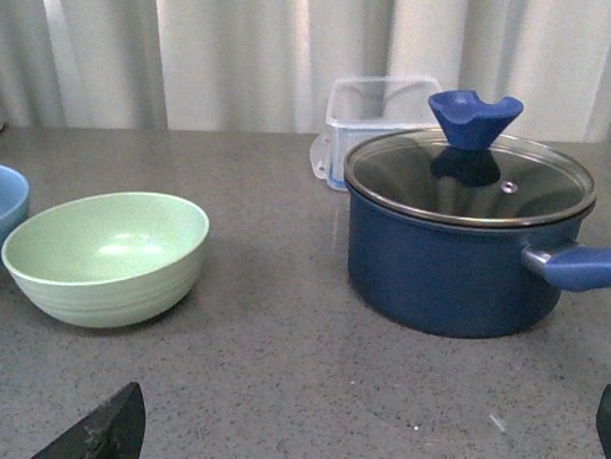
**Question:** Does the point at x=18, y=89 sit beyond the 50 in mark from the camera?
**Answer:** no

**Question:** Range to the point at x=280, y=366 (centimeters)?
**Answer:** Close to 33.9 cm.

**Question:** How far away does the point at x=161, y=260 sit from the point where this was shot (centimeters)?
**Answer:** 43.7 cm.

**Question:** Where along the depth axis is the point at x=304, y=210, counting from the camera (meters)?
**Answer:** Approximately 0.550 m.

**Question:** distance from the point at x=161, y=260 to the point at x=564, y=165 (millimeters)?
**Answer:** Best guess: 309 mm.

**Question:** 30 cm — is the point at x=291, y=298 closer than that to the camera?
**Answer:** no

